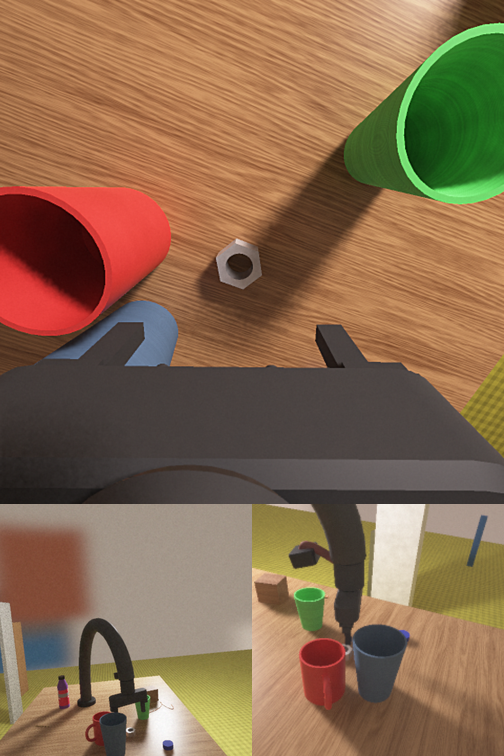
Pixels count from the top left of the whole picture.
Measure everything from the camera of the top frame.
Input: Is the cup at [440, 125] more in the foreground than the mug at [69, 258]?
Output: Yes.
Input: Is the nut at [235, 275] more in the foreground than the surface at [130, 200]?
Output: No.
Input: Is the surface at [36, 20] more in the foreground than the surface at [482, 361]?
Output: Yes.
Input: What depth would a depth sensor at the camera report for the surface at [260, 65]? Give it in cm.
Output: 16.1
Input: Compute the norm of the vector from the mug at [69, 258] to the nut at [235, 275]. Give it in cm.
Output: 11.8
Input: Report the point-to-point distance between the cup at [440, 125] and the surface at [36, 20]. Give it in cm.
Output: 26.1
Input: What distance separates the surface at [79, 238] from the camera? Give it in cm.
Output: 18.2
